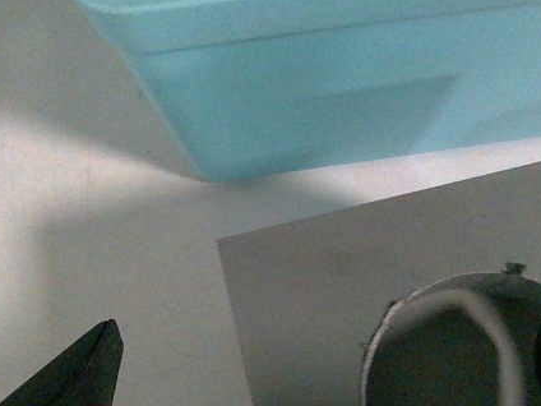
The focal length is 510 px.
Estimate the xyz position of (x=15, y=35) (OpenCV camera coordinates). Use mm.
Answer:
(-112, -74, 226)

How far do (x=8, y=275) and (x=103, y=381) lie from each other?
11.4cm

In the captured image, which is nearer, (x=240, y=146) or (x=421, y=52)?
(x=421, y=52)

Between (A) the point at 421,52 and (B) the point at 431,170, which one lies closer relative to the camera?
(A) the point at 421,52

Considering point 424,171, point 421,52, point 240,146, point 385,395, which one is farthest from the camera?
point 424,171

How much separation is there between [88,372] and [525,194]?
9.1 cm

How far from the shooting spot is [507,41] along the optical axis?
124 mm

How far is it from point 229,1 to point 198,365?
120 millimetres

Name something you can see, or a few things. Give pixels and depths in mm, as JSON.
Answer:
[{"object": "cube", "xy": [310, 314], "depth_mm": 97}]

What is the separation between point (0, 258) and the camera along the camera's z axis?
187 mm

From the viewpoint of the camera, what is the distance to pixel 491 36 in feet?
0.397

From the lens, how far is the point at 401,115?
0.157m

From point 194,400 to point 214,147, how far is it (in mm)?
83

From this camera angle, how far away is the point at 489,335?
106mm

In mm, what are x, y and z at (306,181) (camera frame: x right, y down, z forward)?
(14, -8, 195)

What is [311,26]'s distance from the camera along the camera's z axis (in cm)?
10.7

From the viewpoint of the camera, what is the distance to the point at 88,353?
0.283ft

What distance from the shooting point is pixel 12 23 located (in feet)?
0.748
